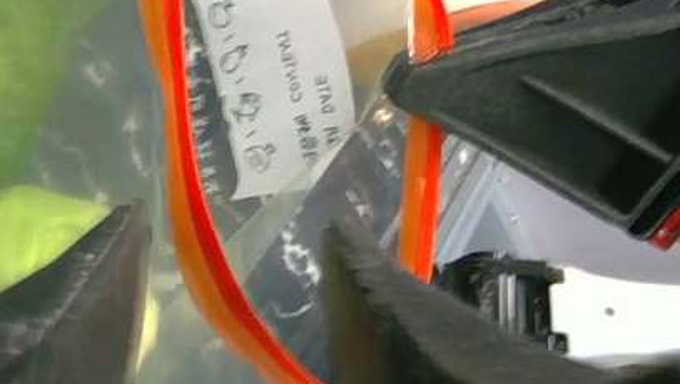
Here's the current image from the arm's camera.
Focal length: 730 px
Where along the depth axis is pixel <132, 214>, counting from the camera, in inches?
5.2 in
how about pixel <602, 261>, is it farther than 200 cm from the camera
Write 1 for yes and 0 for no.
0
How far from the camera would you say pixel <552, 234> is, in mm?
866 mm
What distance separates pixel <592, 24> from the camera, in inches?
8.3 in
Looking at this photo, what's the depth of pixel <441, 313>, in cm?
9.3 cm
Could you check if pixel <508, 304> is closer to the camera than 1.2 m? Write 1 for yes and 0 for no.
1
